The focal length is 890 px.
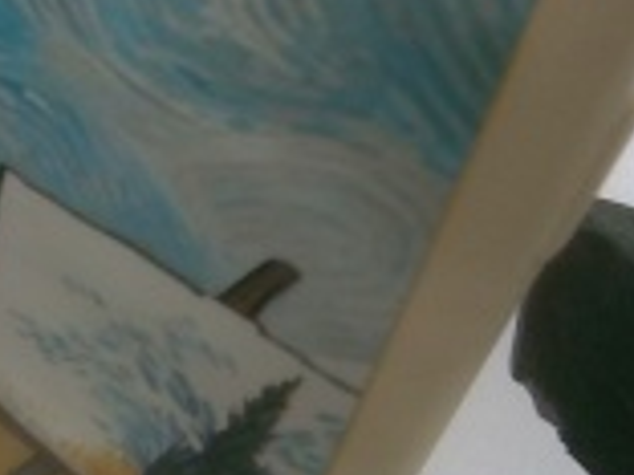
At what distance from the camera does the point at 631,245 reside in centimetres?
9.1

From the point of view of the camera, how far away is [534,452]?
0.656 ft

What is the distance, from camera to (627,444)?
9.2cm

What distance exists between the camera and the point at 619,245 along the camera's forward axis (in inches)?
3.60

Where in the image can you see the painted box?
(156, 196)

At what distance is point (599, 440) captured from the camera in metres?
0.095
